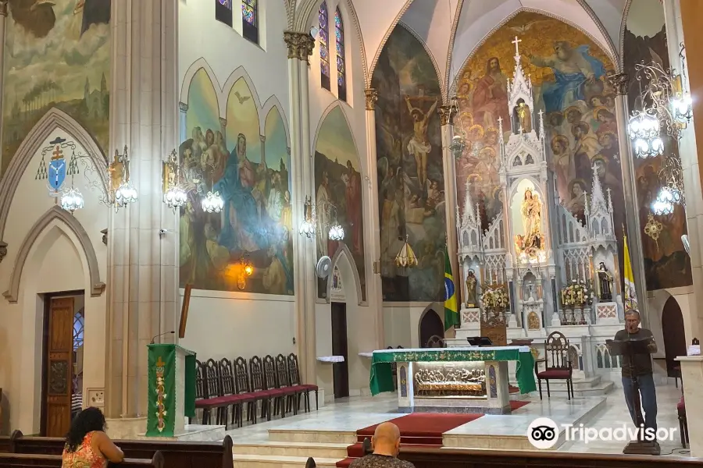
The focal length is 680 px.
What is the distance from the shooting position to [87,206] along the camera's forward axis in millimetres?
11391

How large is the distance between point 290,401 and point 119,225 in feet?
18.1

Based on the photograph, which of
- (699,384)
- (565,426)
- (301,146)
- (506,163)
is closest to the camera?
(699,384)

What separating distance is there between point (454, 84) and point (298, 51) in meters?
7.05

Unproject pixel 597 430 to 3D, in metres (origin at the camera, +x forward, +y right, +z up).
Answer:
(10.02, 3.63, -2.90)

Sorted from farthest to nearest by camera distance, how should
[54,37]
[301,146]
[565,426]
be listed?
[301,146] > [54,37] > [565,426]

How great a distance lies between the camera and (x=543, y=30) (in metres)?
20.7

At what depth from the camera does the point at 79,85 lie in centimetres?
1161

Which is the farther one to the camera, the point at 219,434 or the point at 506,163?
the point at 506,163

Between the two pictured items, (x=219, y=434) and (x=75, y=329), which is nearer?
(x=219, y=434)

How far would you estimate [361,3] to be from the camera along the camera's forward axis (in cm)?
1886

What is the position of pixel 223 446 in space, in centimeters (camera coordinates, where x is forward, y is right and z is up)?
(575, -108, -180)

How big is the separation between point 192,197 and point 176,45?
102 inches

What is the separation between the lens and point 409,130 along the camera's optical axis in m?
20.8

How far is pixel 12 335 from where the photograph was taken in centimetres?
1188

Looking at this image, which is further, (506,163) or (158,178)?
(506,163)

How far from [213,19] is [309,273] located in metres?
5.67

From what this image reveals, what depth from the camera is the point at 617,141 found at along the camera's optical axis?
63.8 feet

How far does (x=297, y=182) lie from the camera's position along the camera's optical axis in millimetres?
15336

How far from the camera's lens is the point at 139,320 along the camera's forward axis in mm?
10430

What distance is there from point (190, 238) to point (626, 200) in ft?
41.6

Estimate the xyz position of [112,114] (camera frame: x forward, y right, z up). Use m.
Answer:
(10.94, -3.83, 1.93)

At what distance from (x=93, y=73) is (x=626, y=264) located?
1341 cm
